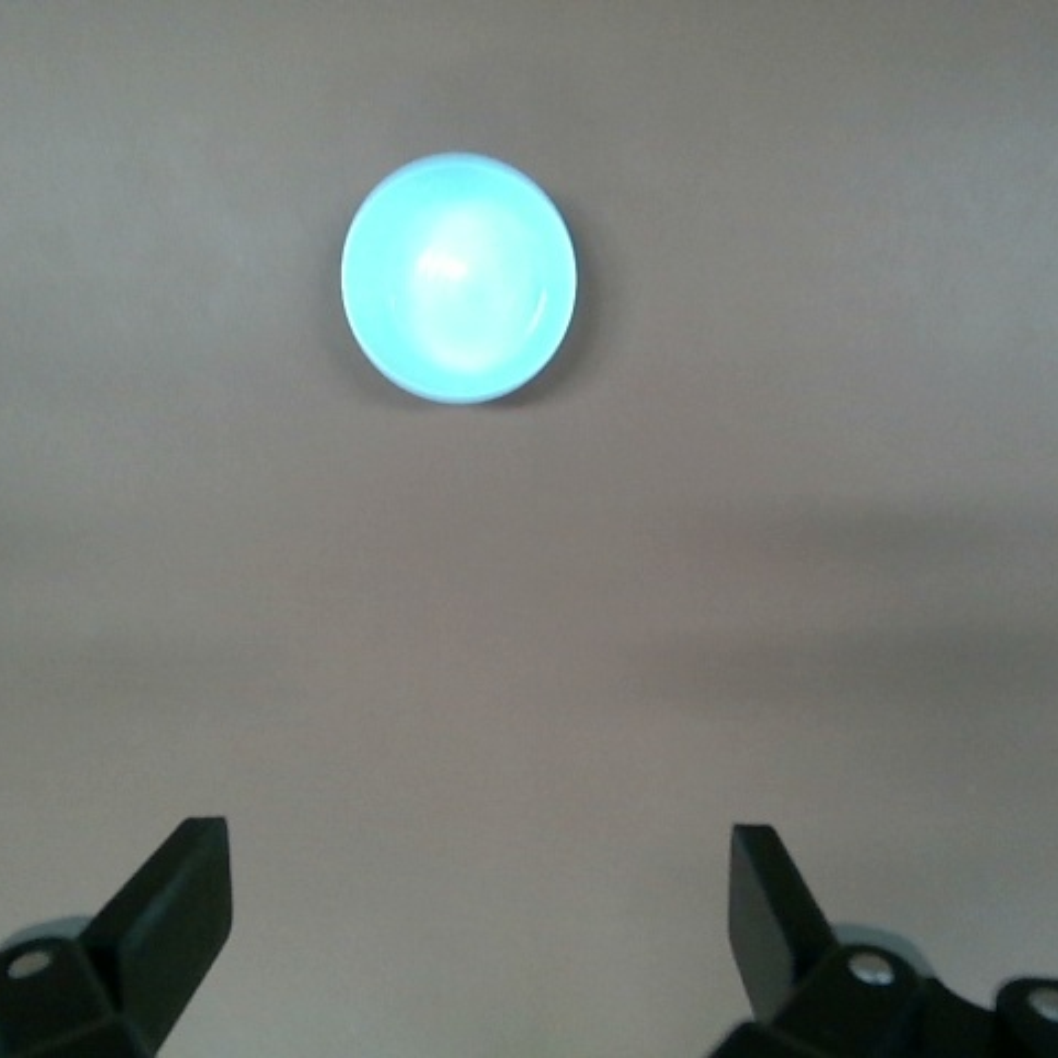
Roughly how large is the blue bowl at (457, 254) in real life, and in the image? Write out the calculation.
Real size ≈ 12.2 cm
Edges: (459, 155), (459, 402)
Apparent size = 402 - 155 = 247 px
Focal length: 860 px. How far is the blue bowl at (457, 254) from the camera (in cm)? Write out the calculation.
Distance = focal length × real size / apparent size = 860 × 12.2 / 247 = 42.5 cm
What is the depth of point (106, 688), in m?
0.529
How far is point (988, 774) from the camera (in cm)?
52.3
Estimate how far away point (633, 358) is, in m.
0.475
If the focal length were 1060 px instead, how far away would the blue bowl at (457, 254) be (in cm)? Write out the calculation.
Distance = focal length × real size / apparent size = 1060 × 12.2 / 247 = 52.4 cm
